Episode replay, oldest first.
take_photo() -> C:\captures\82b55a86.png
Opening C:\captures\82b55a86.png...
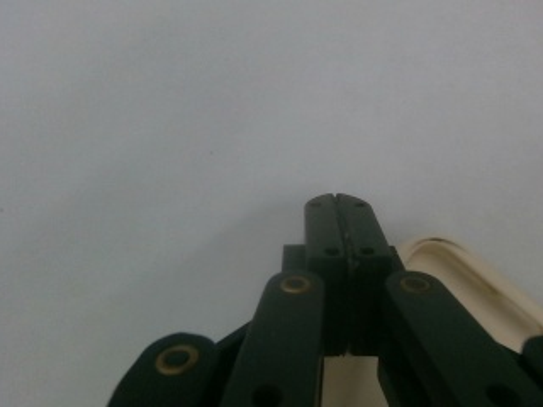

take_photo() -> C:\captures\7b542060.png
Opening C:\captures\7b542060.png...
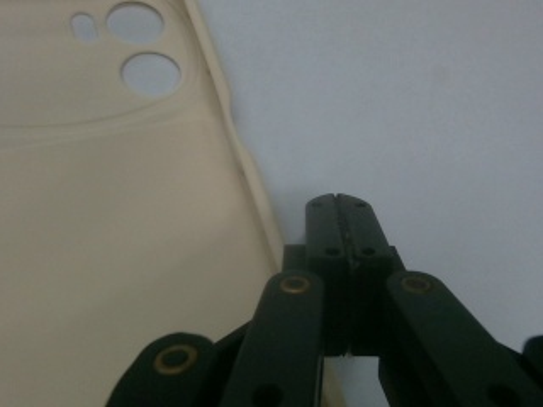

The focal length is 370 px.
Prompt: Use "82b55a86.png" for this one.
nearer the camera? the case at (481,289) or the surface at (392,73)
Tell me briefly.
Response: Going with the case at (481,289).

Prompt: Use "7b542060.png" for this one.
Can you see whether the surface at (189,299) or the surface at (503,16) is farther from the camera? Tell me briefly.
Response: the surface at (503,16)

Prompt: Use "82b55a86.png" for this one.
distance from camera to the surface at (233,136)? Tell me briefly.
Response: 122 millimetres or so.

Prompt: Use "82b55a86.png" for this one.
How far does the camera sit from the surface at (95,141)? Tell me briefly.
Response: About 120 millimetres from the camera.

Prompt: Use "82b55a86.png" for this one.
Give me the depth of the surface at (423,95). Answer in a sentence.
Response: The surface at (423,95) sits about 130 millimetres away.

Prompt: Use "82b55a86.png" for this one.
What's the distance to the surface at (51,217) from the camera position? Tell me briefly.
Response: About 112 millimetres.

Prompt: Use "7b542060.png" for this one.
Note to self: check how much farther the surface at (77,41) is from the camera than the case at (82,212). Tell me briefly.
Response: Just about 29 millimetres.

